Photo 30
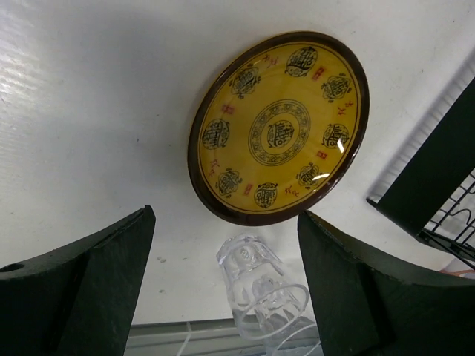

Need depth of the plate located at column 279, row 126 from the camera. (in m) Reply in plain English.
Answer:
0.220 m.
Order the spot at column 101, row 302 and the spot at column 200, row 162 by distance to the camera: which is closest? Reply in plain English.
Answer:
The nearer one is the spot at column 101, row 302.
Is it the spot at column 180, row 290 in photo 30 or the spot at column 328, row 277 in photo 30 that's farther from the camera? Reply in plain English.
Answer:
the spot at column 180, row 290 in photo 30
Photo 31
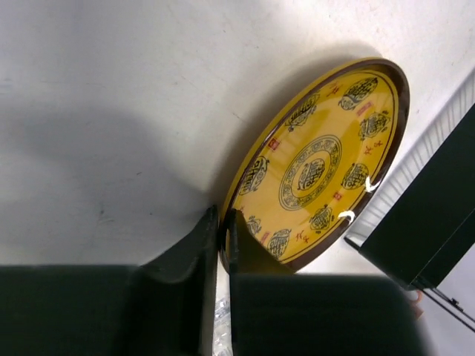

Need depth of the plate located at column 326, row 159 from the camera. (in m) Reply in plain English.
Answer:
Maybe 0.184 m.
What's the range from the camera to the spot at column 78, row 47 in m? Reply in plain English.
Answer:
Approximately 0.080 m.
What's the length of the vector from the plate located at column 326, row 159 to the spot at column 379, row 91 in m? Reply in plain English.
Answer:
Estimated: 0.049 m.
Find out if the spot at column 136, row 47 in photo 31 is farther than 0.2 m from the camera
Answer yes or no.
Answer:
no
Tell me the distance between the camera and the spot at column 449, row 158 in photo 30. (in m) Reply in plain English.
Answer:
Around 0.257 m.
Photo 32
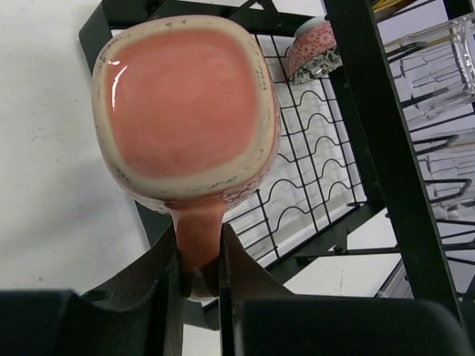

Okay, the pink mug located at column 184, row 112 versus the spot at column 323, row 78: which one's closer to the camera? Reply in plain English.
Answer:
That's the pink mug located at column 184, row 112.
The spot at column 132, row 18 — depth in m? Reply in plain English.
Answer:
That's 0.309 m.
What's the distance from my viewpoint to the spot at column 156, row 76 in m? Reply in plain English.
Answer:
The camera is 0.085 m from the spot at column 156, row 76.
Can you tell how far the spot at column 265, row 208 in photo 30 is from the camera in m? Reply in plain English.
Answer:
Around 0.253 m.
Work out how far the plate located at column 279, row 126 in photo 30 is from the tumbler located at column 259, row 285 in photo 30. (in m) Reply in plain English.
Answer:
It comes to 0.124 m.
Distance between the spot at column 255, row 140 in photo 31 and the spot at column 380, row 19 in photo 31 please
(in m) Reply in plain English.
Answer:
Looks like 0.092 m.
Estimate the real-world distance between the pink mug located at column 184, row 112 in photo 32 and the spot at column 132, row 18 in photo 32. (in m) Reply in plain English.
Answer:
It comes to 0.266 m.
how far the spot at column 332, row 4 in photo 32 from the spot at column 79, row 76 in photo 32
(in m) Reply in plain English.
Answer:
The distance is about 0.239 m.
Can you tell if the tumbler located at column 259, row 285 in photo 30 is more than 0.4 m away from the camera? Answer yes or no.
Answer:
no
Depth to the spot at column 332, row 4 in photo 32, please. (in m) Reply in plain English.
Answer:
It's about 0.160 m away.
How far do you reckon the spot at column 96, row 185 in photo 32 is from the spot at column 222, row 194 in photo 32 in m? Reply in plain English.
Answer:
That's roughly 0.245 m.
